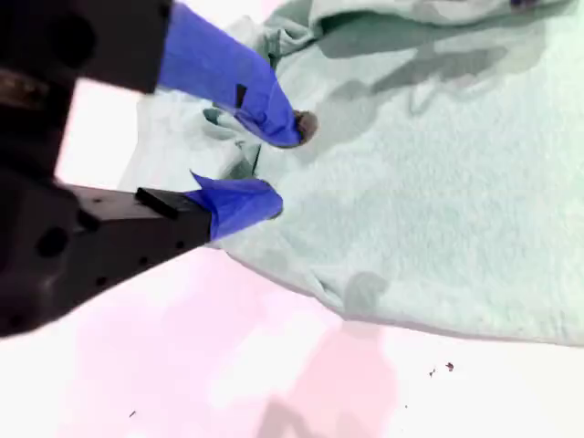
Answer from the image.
Point (406, 363) has a depth from the camera of 12.8 centimeters.
Between point (406, 363) and point (425, 351), the distance is 0.8 centimeters.
As the crow flies, point (418, 368) to point (406, 341) is 0.9 centimeters.
From where the picture was taken, point (418, 368) is about 12.5 centimeters away.
Seen from the camera, point (425, 351) lies at a depth of 12.5 centimeters.
